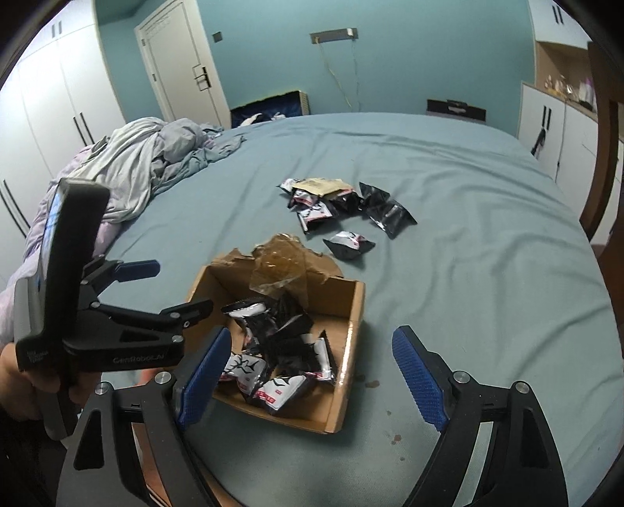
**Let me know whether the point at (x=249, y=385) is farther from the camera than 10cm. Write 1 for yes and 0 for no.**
1

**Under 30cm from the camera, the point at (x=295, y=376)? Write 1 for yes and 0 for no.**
1

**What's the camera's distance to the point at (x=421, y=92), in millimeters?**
1221

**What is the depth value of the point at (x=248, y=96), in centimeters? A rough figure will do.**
165

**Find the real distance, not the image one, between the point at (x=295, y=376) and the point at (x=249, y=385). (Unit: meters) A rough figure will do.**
0.05

